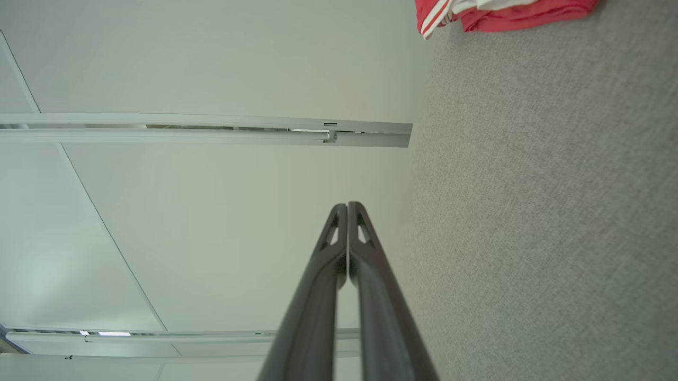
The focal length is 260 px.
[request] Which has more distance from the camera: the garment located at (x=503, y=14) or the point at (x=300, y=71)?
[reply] I'd go with the point at (x=300, y=71).
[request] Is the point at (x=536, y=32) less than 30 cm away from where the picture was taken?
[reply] Yes.
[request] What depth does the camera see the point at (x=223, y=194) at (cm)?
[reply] Maybe 84 cm.
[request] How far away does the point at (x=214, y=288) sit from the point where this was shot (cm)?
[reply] The camera is 110 cm from the point at (x=214, y=288).
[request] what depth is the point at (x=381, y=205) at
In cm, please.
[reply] Maybe 89 cm.
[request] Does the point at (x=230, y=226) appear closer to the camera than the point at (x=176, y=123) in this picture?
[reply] No.
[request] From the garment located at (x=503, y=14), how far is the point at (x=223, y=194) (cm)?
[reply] Straight line: 83 cm.
